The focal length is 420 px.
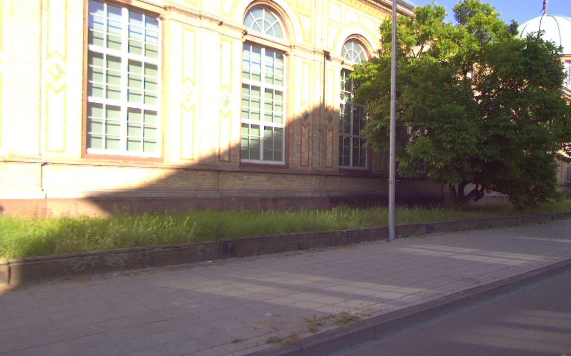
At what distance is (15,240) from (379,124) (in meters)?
10.7

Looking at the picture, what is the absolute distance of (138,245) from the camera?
21.9 feet

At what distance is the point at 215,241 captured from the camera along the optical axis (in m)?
7.46

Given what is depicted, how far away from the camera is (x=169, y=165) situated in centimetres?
1294

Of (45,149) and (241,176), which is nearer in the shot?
(45,149)

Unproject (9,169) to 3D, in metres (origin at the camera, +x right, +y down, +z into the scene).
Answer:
(-6.55, -0.20, 10.48)

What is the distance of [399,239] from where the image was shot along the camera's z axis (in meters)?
10.2

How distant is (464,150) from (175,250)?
9.45 metres

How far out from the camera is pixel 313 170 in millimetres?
16544

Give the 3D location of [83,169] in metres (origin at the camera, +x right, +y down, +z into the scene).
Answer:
(-5.35, -0.20, 11.57)

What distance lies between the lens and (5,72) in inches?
416

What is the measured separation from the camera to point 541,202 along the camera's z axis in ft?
65.1

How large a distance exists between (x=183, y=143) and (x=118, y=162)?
2063mm

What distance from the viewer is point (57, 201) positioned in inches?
430

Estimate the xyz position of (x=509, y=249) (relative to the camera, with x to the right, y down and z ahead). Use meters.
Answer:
(5.10, 1.57, 9.26)

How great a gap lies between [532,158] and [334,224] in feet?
40.7

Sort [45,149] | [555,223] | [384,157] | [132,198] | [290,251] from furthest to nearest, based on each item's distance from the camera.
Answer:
[384,157]
[555,223]
[132,198]
[45,149]
[290,251]

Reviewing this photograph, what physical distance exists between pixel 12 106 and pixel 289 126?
8747mm

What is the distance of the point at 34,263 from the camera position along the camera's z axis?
5748 millimetres

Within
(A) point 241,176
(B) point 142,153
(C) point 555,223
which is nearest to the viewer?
(B) point 142,153

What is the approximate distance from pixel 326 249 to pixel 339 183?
9258 mm

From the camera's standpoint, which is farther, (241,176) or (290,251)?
(241,176)

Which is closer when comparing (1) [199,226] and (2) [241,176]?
(1) [199,226]
